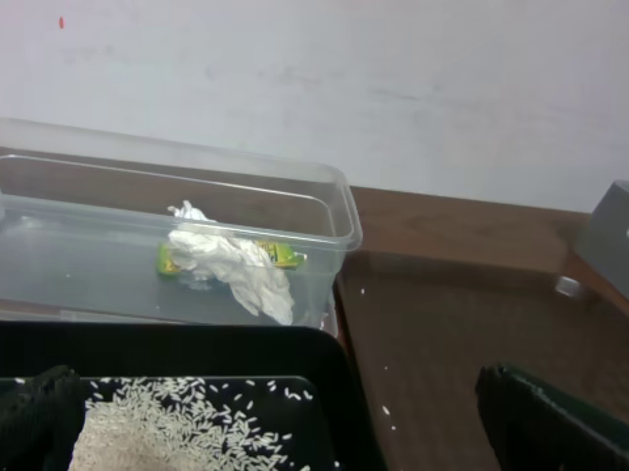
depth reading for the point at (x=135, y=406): 258 millimetres
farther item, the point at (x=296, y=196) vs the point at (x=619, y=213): The point at (x=619, y=213)
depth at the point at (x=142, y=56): 494 millimetres
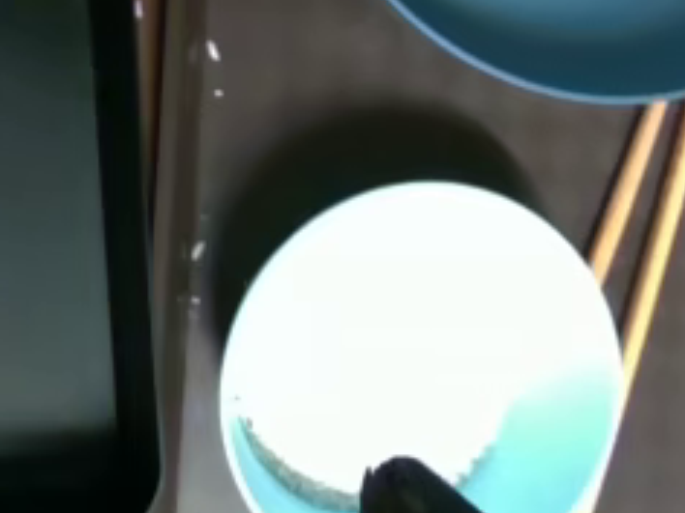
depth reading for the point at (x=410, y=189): 274 millimetres
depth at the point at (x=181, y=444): 307 millimetres
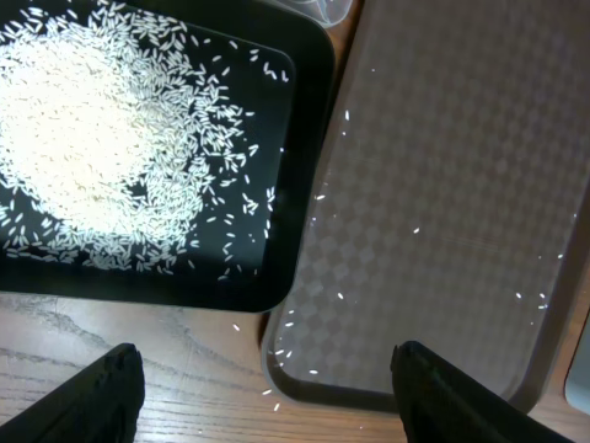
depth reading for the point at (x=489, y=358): 389 millimetres
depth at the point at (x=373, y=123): 311 millimetres
